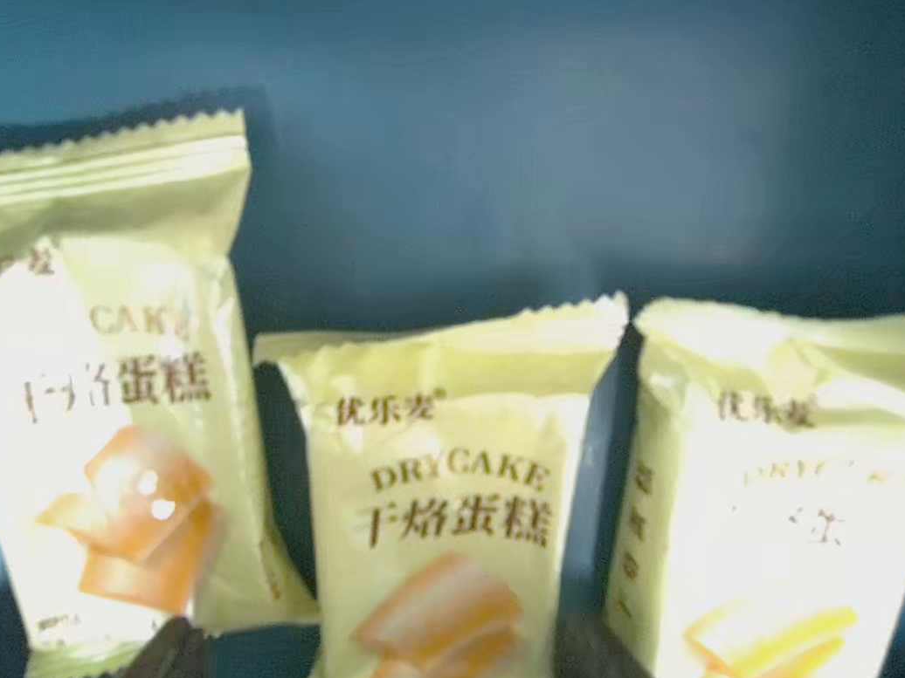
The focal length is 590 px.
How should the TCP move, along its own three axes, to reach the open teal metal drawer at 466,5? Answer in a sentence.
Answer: The open teal metal drawer at 466,5 is 0 inches to the right, 3 inches up and 2 inches forward.
